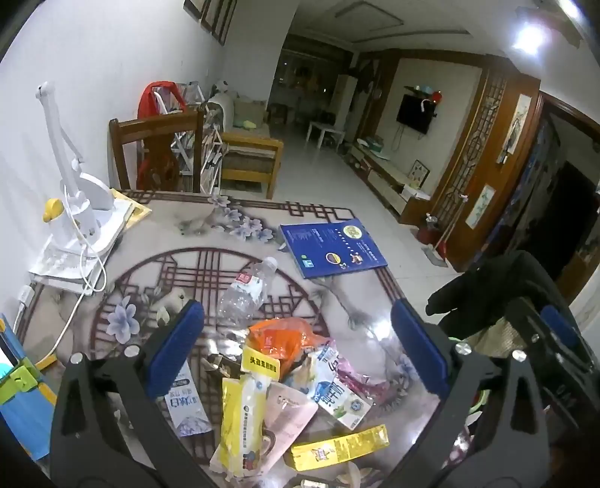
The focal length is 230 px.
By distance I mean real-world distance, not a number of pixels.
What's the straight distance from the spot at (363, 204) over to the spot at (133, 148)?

I get 2.436 m.

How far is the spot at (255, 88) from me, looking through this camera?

Looks like 2.969 m.

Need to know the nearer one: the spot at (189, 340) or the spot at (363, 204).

The spot at (189, 340) is the nearer one.

